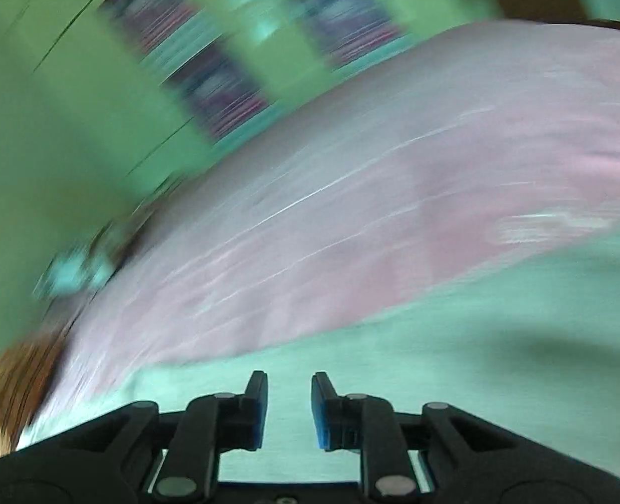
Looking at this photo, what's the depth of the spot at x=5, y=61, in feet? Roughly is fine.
5 ft.
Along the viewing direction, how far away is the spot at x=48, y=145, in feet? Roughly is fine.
6 ft.
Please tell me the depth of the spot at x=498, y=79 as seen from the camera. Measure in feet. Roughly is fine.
2 ft.
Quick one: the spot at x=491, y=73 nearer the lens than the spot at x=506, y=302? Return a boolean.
False
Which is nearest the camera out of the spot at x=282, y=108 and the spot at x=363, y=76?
The spot at x=363, y=76.
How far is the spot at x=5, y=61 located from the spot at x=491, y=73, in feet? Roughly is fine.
8 ft.
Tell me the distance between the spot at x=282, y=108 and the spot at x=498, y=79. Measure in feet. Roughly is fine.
5 ft.
